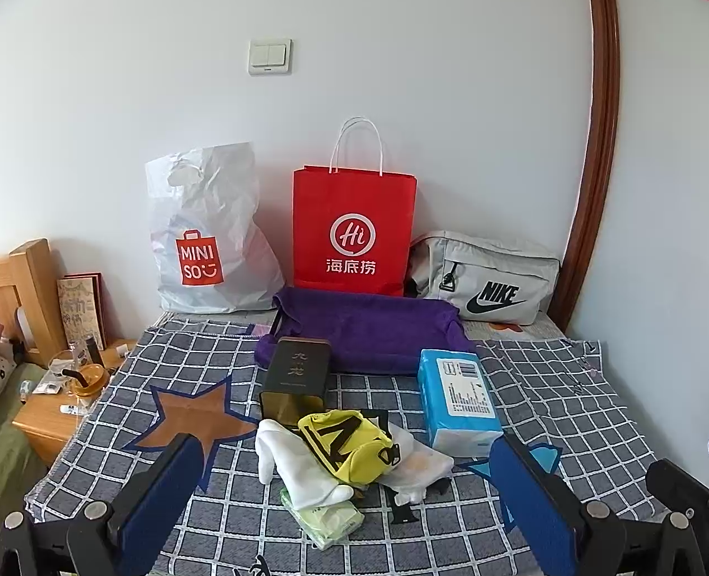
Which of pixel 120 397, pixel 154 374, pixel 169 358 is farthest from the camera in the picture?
pixel 169 358

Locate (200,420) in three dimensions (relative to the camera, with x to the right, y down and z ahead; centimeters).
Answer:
(-20.5, 17.0, 39.5)

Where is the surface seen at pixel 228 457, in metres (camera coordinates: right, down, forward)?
(-0.152, 0.198, 0.350)

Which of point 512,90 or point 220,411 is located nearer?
point 220,411

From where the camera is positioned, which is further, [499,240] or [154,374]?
[499,240]

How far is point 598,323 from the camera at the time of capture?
728mm

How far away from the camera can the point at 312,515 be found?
273 mm

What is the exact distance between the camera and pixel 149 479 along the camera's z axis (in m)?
0.068

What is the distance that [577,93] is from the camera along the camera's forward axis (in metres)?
0.650

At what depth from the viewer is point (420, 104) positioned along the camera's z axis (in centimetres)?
66.8

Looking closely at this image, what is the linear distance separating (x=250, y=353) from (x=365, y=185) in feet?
1.188

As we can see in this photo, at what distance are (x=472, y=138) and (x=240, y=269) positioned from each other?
0.580 meters

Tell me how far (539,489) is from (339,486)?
0.261m

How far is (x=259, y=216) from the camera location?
29.29 inches

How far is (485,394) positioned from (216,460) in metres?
0.353

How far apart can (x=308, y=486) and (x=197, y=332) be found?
0.403 m

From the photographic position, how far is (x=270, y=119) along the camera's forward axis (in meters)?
0.657

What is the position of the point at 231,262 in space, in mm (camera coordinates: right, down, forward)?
(-213, -49, 572)

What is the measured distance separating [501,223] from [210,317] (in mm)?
704

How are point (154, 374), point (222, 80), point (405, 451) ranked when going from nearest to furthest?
1. point (405, 451)
2. point (154, 374)
3. point (222, 80)

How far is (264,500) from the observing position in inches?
12.01

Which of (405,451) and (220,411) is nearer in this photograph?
(405,451)

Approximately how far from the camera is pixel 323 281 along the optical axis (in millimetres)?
695
